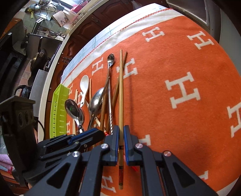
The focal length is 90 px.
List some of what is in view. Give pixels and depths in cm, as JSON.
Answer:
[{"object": "pale wooden chopstick", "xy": [121, 98], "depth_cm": 13.8}]

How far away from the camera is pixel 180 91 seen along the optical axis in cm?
11.1

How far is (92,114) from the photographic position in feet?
0.627

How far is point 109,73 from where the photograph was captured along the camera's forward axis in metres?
0.198

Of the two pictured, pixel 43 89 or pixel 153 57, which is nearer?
pixel 153 57

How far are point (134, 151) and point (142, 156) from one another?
0.037 feet

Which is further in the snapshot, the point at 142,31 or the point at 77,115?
the point at 77,115

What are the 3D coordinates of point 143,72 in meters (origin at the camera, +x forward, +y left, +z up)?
(0.154, -0.040, 0.057)

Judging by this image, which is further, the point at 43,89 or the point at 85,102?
the point at 43,89

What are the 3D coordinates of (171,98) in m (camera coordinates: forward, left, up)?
(0.117, -0.073, 0.008)

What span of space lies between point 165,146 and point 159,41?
0.627 ft

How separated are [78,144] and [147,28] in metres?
0.286

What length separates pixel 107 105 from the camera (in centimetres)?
17.8

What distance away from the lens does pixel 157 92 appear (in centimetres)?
13.2

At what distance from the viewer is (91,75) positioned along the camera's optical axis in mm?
250

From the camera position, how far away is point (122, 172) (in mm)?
91

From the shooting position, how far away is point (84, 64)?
1.004 ft

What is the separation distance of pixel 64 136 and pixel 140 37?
26.9 cm
